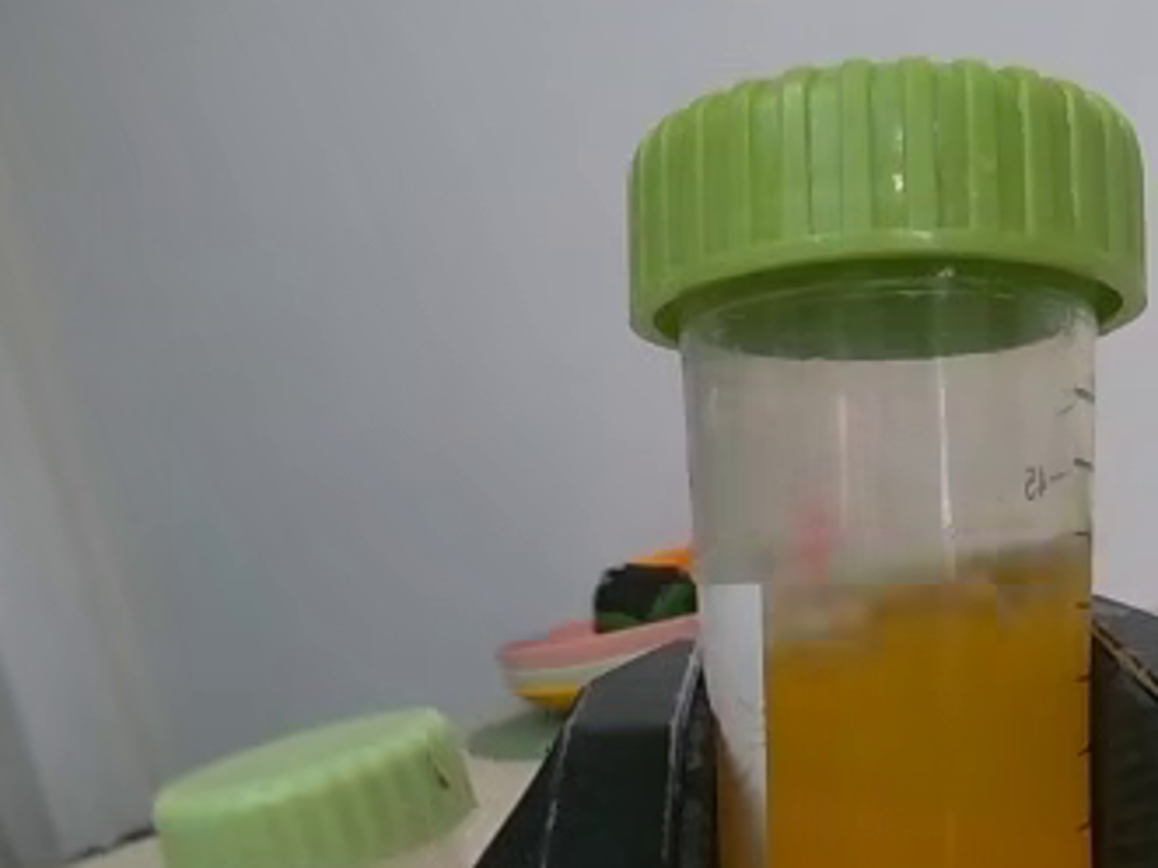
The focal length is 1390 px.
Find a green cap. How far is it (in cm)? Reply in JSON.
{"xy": [848, 162], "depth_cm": 7.3}
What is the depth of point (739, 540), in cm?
8.2
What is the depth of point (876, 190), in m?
0.07
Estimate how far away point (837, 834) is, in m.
0.08
